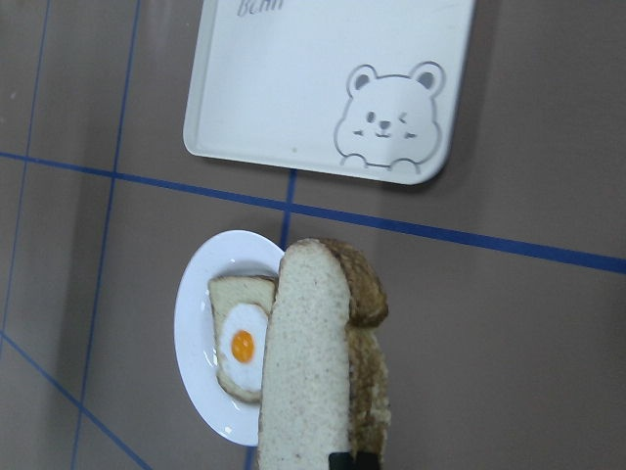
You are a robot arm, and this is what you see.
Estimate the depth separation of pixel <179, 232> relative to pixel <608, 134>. Something like 0.311 meters.
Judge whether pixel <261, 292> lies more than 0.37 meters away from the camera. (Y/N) Y
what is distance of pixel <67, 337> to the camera Roughly 0.823 meters.
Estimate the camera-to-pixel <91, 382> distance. Close to 0.759 meters.
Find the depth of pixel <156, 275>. Pixel <156, 275> sits about 0.657 meters away.
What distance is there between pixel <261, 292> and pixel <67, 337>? About 0.534 meters, straight-line.
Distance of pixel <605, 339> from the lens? 0.312 meters, roughly.
